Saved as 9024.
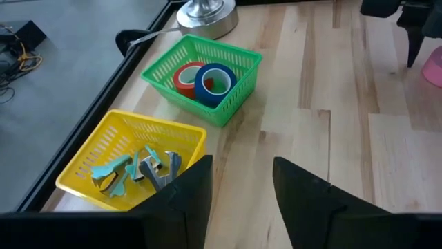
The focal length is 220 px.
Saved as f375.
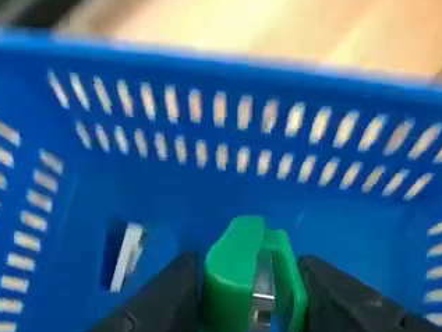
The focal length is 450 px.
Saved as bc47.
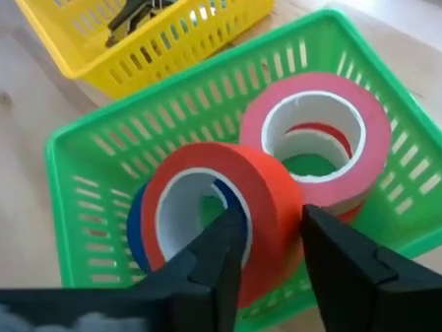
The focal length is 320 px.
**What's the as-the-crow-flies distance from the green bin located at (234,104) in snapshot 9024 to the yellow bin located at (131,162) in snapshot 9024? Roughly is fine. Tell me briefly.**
Approximately 17 centimetres.

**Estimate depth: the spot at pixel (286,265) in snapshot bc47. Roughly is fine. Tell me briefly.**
It's 10 centimetres away.

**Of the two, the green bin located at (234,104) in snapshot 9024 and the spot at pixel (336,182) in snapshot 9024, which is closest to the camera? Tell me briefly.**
The spot at pixel (336,182) in snapshot 9024 is closer to the camera.

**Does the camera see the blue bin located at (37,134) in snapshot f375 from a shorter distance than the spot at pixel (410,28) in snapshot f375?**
Yes.

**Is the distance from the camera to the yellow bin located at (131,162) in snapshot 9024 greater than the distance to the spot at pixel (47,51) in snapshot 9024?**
No.

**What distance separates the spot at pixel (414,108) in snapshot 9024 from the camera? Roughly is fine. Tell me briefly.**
The camera is 27 centimetres from the spot at pixel (414,108) in snapshot 9024.

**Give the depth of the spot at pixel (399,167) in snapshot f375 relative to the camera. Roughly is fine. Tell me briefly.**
About 15 centimetres from the camera.

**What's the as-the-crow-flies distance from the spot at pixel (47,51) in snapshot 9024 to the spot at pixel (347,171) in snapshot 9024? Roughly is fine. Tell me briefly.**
Looks like 340 centimetres.

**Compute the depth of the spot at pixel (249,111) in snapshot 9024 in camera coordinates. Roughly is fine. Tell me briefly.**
Depth: 33 centimetres.

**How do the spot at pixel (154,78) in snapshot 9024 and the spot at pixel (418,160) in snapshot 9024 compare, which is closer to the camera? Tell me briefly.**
The spot at pixel (418,160) in snapshot 9024, it seems.

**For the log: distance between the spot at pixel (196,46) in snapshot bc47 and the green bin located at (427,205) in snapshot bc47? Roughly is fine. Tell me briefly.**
Somewhere around 16 centimetres.

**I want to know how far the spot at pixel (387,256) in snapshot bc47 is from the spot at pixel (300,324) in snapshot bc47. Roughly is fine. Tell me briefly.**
Estimated: 10 centimetres.

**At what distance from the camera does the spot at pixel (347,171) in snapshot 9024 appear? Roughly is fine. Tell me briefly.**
About 25 centimetres from the camera.

